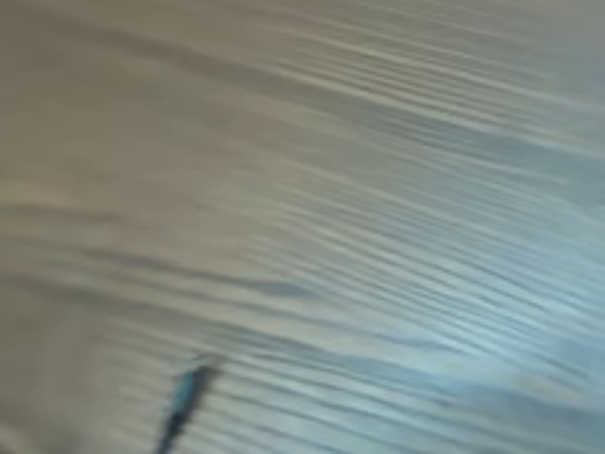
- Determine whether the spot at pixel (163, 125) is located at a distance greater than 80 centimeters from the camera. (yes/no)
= no
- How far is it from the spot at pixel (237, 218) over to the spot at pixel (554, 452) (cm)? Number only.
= 17.8
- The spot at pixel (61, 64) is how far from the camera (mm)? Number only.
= 478
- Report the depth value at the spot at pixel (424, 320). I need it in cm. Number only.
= 40.1
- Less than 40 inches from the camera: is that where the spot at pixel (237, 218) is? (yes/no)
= yes
